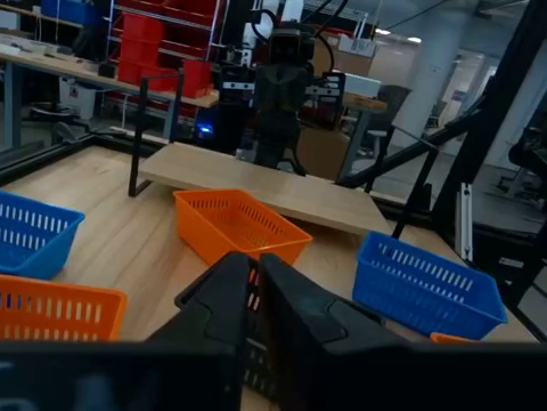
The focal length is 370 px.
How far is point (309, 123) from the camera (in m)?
2.720
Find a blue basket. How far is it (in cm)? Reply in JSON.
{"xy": [433, 295], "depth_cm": 39.0}
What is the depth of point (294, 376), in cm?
7.4
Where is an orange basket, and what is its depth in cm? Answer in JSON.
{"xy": [261, 232], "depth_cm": 51.4}
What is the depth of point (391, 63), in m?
3.968
